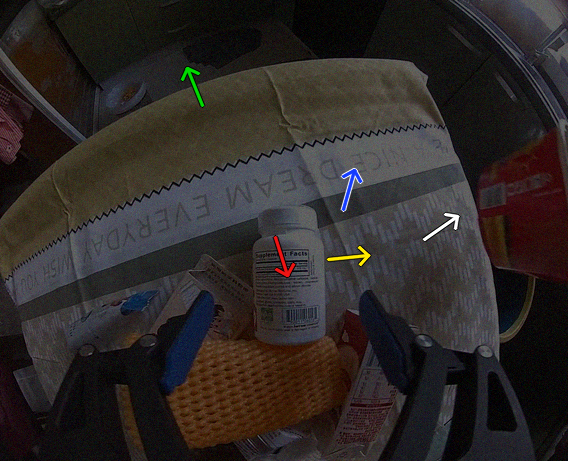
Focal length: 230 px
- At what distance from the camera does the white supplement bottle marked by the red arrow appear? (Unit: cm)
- Approx. 12.8 centimetres.
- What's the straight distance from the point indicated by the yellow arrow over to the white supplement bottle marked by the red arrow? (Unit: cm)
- Approx. 8.3 centimetres.
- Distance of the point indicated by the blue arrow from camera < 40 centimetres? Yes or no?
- Yes.
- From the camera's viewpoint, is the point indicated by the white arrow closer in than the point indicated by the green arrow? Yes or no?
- Yes.
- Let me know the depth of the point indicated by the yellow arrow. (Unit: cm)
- Approx. 17.9 centimetres.
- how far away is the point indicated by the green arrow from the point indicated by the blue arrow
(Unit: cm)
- Approx. 140.9 centimetres.
